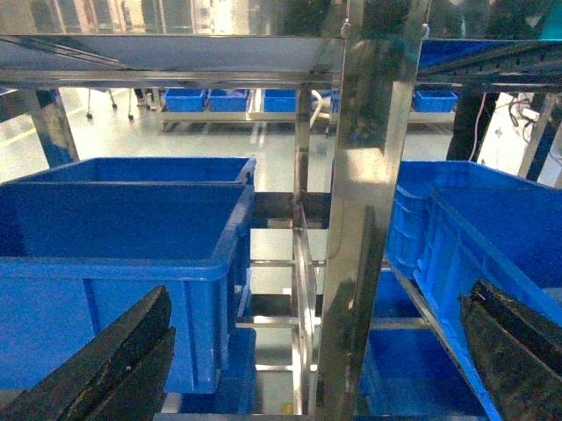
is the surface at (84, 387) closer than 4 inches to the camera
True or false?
true
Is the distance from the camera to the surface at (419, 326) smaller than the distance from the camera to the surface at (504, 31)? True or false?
false
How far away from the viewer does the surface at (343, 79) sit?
~6.8 inches
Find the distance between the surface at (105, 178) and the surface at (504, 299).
~43.9 inches
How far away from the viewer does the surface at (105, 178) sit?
~40.4 inches
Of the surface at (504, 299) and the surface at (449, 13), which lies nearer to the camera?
the surface at (504, 299)
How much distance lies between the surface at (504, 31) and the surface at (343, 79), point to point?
~3.3 inches
